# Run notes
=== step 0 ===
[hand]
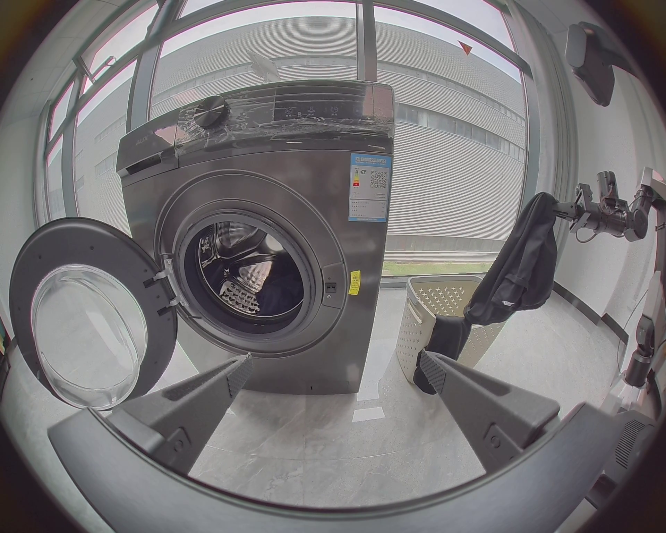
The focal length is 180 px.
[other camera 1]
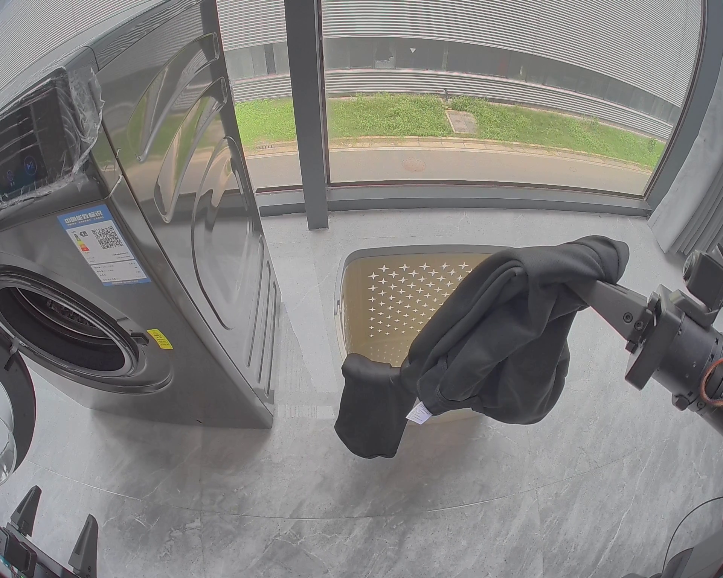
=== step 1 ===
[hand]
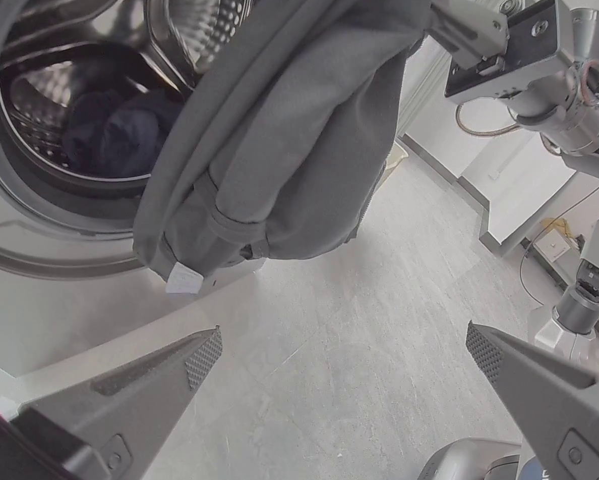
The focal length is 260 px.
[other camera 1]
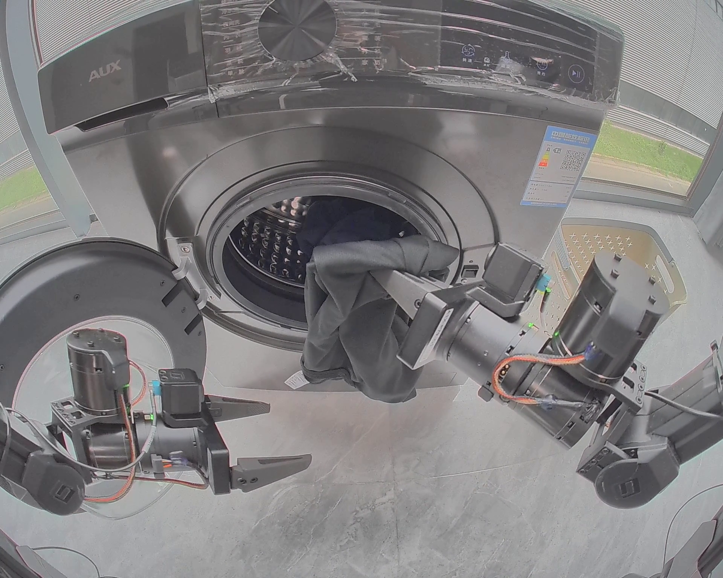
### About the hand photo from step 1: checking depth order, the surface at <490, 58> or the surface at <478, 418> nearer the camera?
the surface at <490, 58>

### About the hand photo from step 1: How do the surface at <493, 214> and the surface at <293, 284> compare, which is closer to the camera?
the surface at <293, 284>

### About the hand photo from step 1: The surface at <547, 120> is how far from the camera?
12.2 centimetres

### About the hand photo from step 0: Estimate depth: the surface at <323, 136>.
23.4 centimetres

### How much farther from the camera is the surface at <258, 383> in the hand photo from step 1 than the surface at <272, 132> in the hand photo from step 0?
30.2 centimetres

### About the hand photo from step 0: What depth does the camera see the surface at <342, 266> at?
33.7 centimetres

